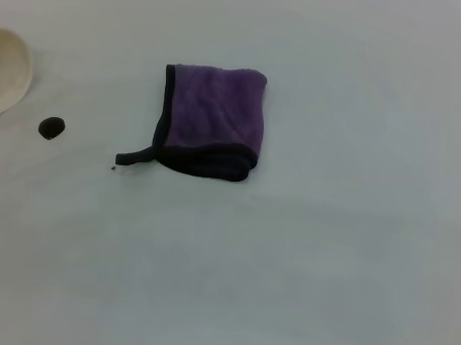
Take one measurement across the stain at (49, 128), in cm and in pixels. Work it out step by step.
True size ≈ 2.5 cm
Endpoints: (42, 136), (60, 118)
Size in pixels = √((60 − 42)² + (136 − 118)²) = 25 px
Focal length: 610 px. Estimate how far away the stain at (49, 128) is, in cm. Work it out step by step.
Depth = focal length × true size / size in pixels = 610 × 2.5 / 25 = 61.0 cm
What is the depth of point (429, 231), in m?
0.53
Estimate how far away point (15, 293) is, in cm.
51.9
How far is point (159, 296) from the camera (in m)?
0.51
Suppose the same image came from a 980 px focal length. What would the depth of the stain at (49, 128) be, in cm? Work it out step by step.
Depth = focal length × true size / size in pixels = 980 × 2.5 / 25 = 98.0 cm
